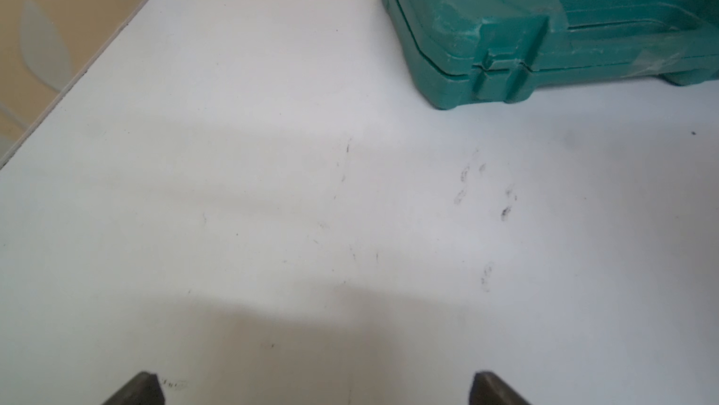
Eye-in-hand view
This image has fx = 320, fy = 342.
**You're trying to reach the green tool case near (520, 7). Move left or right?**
right

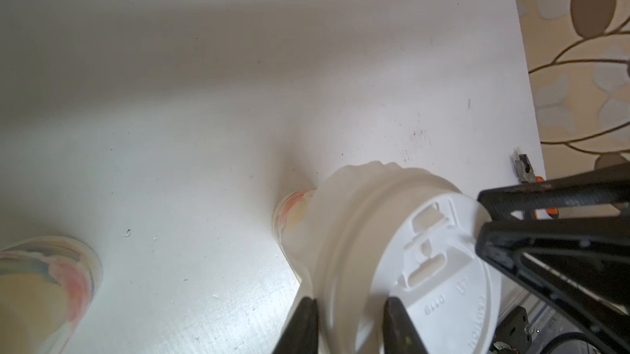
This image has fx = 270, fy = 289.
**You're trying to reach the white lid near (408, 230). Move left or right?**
right

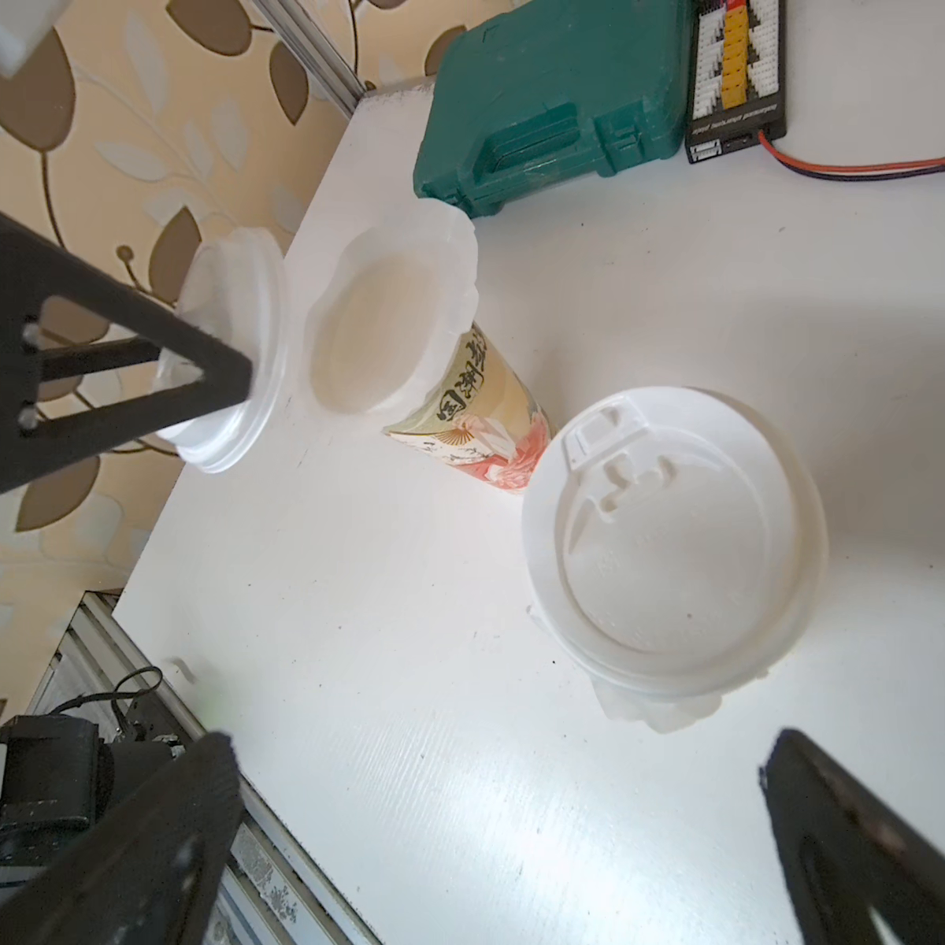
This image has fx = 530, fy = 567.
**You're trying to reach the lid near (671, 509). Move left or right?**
right

